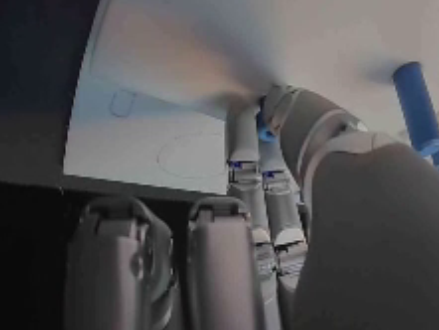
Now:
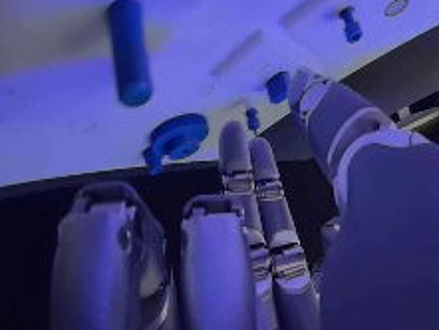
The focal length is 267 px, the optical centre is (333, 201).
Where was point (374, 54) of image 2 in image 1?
out of view
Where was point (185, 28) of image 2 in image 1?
hidden
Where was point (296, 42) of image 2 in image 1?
out of view
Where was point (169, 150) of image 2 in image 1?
hidden
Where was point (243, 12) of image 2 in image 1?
out of view
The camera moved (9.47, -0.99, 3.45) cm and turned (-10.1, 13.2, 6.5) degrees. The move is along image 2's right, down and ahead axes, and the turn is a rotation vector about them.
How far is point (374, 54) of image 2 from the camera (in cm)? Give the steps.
In image 1: out of view, so can't triangulate
Depth ≈ 29.5 cm
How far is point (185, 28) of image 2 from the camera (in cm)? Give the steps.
In image 1: hidden, so can't triangulate
Depth ≈ 13.1 cm
